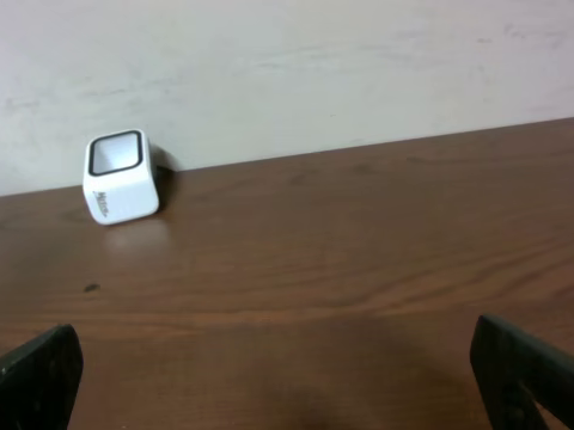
Operator: Estimate, in the real 3D scene, the distance from the spot at x=372, y=277 to the spot at x=413, y=385.
Robot: ~10.9 cm
Operator: What is the range offset of the spot at x=331, y=325 behind the spot at x=413, y=385?
Robot: ~5.3 cm
Operator: Let me know whether the spot at x=372, y=277 is farther from the camera than 61 cm.
Robot: no
Operator: What is the depth value of the spot at x=460, y=200?
Robot: ~44.2 cm
Operator: What distance separates the spot at x=172, y=184 from the camera?
Robot: ~58.2 cm
